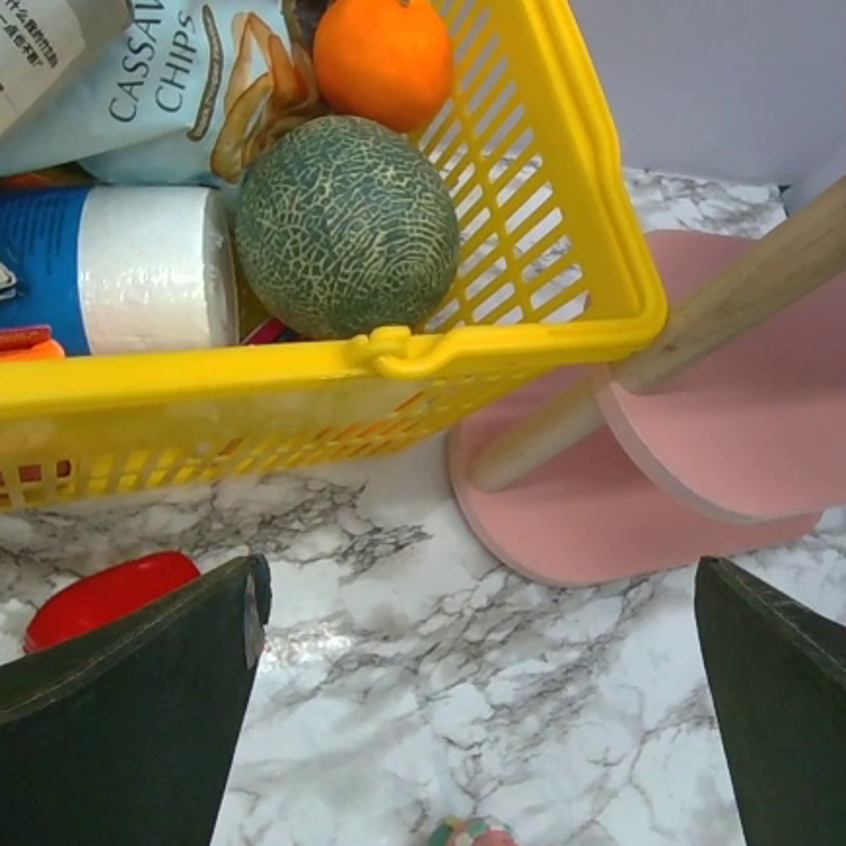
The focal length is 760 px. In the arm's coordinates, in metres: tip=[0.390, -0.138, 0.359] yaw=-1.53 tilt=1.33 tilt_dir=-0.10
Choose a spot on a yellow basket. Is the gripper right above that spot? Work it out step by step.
Yellow basket: pixel (123, 436)
Going straight down, the gripper lands at: (200, 725)
Offset right in the image ~ -0.068 m
Offset up in the image ~ 0.099 m
Image right, in the arm's axes = (cos(yaw), sin(yaw)) = (cos(-1.53), sin(-1.53)) = (0.041, -0.999)
Image up, in the arm's axes = (-sin(yaw), cos(yaw)) = (0.999, 0.041)
Move = offset right * image right + offset up * image up = -0.068 * (0.041, -0.999) + 0.099 * (0.999, 0.041) = (0.096, 0.072) m
Goal = tip + move = (0.390, -0.138) + (0.096, 0.072) = (0.486, -0.066) m
Length of the move = sqrt(0.096**2 + 0.072**2) = 0.120 m
Lined up (within 0.02 m)? 0.120 >= 0.02, so no
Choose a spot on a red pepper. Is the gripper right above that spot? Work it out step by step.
Red pepper: pixel (109, 594)
Going straight down, the gripper lands at: (200, 725)
Offset right in the image ~ -0.059 m
Offset up in the image ~ 0.052 m
Image right, in the arm's axes = (cos(yaw), sin(yaw)) = (cos(-1.53), sin(-1.53)) = (0.041, -0.999)
Image up, in the arm's axes = (-sin(yaw), cos(yaw)) = (0.999, 0.041)
Move = offset right * image right + offset up * image up = -0.059 * (0.041, -0.999) + 0.052 * (0.999, 0.041) = (0.050, 0.061) m
Goal = tip + move = (0.390, -0.138) + (0.050, 0.061) = (0.440, -0.077) m
Length of the move = sqrt(0.050**2 + 0.061**2) = 0.079 m
Lined up (within 0.02 m)? 0.079 >= 0.02, so no
